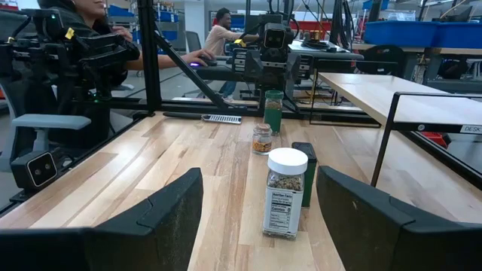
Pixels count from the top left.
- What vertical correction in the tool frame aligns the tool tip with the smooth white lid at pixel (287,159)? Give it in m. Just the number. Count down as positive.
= 0.064
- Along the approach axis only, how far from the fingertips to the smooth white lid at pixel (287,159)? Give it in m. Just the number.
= 0.151
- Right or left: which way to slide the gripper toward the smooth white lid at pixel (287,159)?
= right
